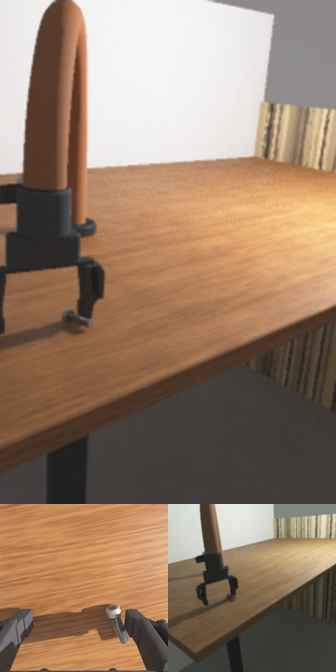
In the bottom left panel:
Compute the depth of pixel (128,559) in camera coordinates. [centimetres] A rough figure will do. The camera is 14 cm from pixel (128,559).
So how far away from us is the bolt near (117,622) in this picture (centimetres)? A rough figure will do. Estimated at 14 cm.
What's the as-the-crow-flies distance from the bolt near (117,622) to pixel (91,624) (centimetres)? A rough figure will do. Somewhere around 3 cm.
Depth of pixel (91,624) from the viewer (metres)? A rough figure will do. It's 0.16 m away.
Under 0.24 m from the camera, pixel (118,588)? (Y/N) Y
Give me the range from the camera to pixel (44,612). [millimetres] The camera is 149 mm from pixel (44,612).
